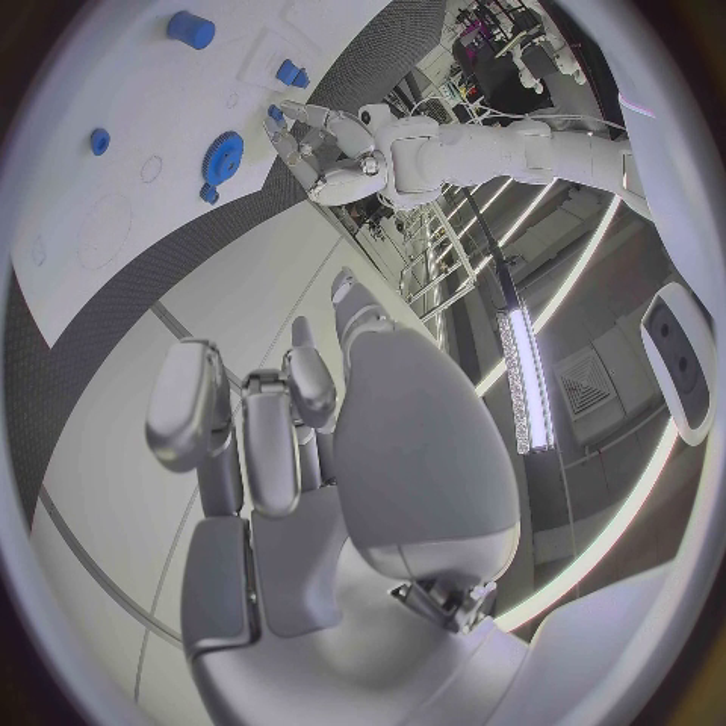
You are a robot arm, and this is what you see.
(1) Which sits further from the lens, the surface at (531,392) or the surface at (229,218)?
Solution: surface at (531,392)
(2) So how far away from us is the surface at (468,335) in this picture? Measure in cm. Number only.
Solution: 198.5
(3) Compared with the surface at (241,204), is the surface at (504,336) farther from the camera?
Solution: yes
